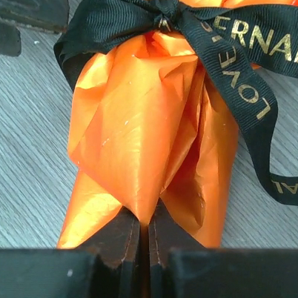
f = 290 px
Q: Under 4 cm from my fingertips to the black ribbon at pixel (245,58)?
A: No.
